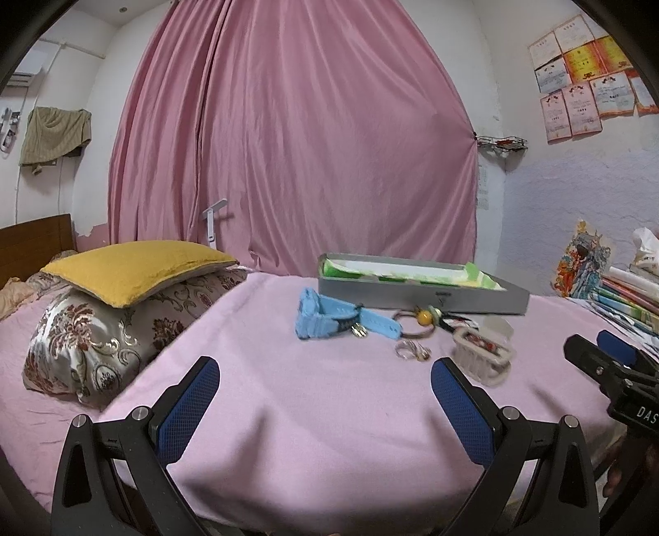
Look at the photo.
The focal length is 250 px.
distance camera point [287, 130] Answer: I'd estimate 1181 millimetres.
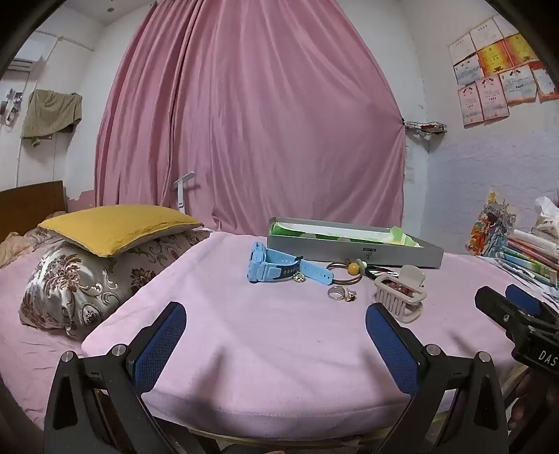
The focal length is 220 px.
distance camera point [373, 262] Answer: I'd estimate 326 millimetres.
